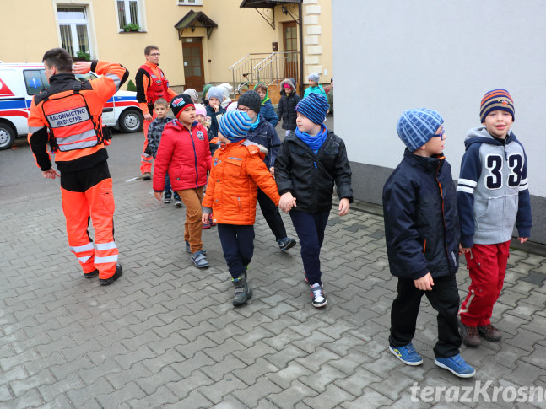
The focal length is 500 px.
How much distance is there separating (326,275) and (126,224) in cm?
311

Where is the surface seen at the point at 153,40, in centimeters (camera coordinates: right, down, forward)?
(-545, -750, 2313)

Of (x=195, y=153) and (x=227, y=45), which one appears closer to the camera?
(x=195, y=153)

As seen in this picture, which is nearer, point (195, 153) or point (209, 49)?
point (195, 153)

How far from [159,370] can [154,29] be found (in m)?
22.2

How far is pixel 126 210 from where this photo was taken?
24.2ft

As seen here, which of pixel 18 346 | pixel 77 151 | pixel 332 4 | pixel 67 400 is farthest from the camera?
pixel 332 4

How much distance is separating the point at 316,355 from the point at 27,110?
1252 centimetres

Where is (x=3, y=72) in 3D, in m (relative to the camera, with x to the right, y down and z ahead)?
(-6.78, -3.34, 12.88)

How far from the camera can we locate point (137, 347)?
3727 millimetres

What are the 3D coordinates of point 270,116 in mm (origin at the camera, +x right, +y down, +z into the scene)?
(-37, -1316, 7577)

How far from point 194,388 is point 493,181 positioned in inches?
93.2

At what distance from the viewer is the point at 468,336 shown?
351cm

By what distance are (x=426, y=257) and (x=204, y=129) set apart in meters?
3.22

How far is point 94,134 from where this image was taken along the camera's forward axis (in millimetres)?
4774

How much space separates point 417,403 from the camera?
2.96 m

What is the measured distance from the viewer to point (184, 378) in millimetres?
3315

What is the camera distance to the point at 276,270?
5.03 metres

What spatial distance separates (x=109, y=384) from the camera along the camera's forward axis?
10.8ft

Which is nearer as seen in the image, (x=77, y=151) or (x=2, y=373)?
(x=2, y=373)

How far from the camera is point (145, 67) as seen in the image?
322 inches

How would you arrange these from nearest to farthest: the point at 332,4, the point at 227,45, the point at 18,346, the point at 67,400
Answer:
the point at 67,400 → the point at 18,346 → the point at 332,4 → the point at 227,45

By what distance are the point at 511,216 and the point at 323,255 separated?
2225 mm
